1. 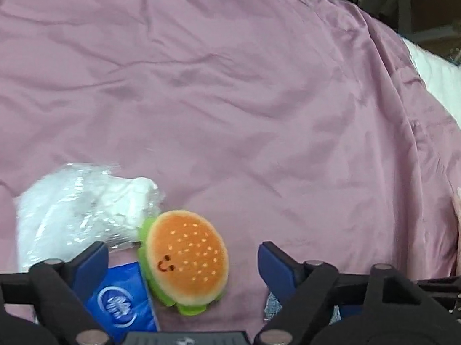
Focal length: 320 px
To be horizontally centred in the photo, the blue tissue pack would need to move right.
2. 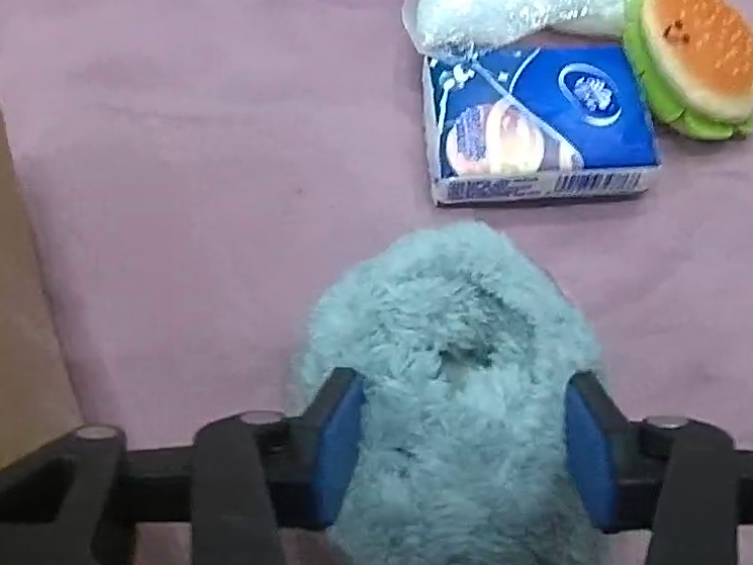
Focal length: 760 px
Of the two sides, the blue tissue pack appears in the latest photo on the right.
